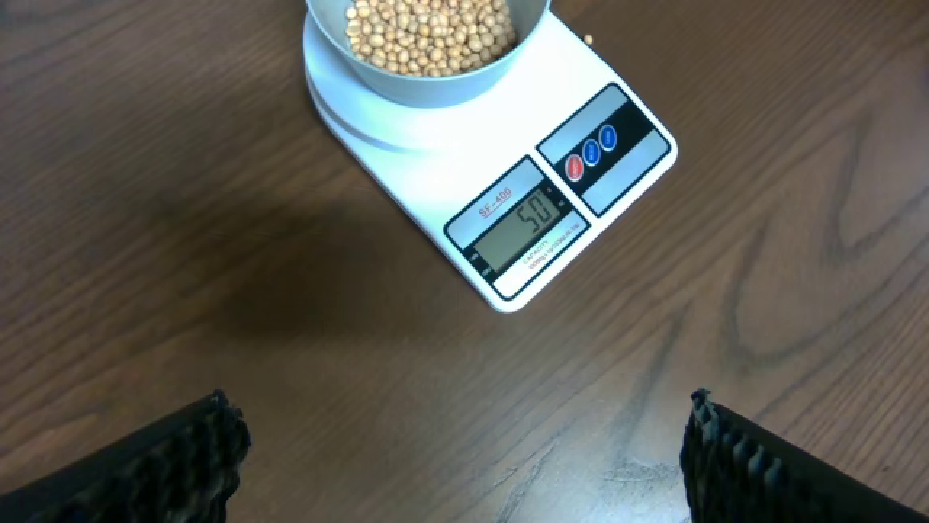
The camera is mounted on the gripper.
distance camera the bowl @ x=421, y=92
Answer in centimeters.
22.8
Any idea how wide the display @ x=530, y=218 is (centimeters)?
2.0
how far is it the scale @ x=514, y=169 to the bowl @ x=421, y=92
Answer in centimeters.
7.1
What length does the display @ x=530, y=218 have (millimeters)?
52
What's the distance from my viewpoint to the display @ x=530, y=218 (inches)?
10.5
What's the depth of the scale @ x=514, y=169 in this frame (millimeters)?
270
